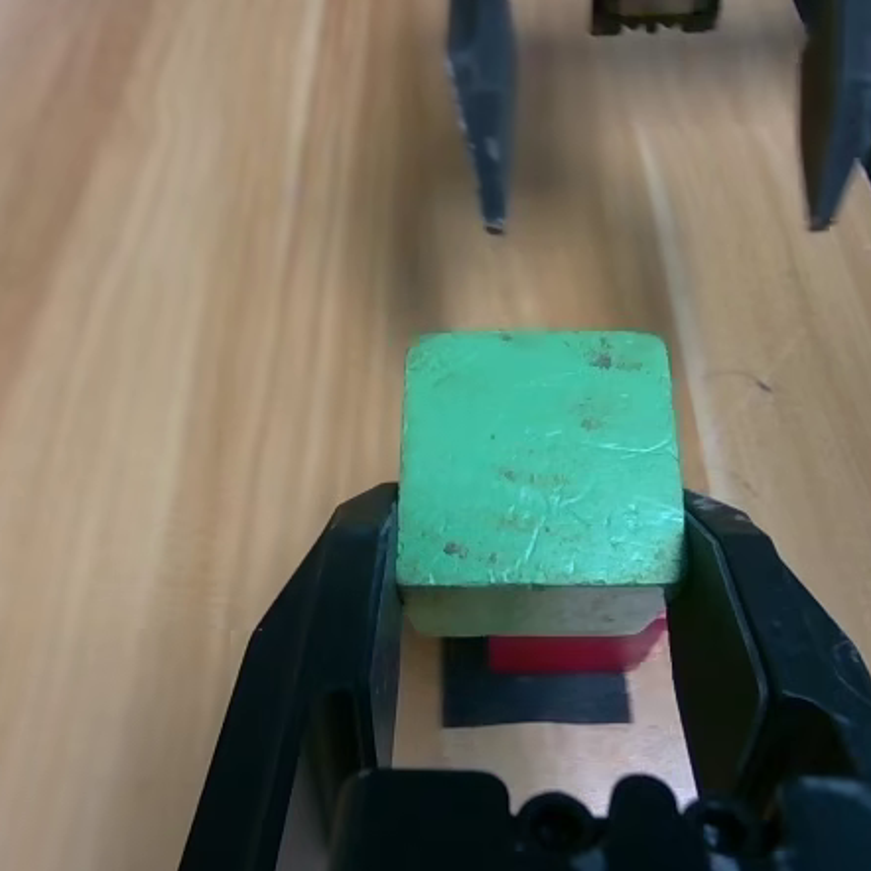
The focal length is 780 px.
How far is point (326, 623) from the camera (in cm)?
8.7
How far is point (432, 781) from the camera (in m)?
0.063
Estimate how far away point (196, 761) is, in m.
0.185
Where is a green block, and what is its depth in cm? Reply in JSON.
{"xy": [542, 493], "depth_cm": 10.8}
